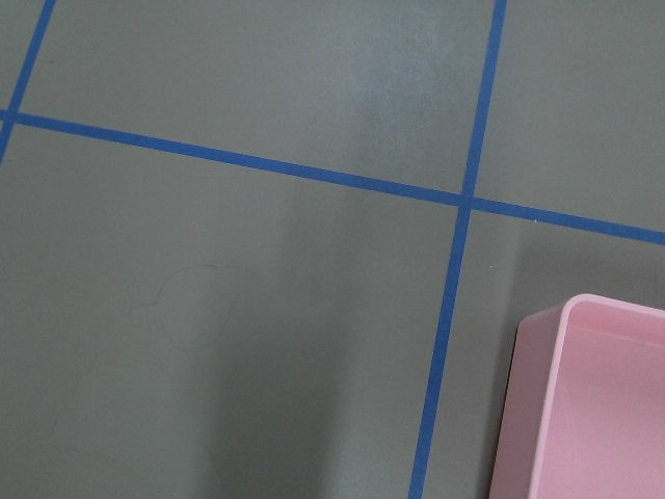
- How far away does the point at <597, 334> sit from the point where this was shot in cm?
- 36.8 centimetres
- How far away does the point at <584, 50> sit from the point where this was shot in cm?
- 40.9 centimetres
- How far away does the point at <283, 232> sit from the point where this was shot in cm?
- 39.6 centimetres
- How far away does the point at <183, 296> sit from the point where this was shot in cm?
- 39.1 centimetres
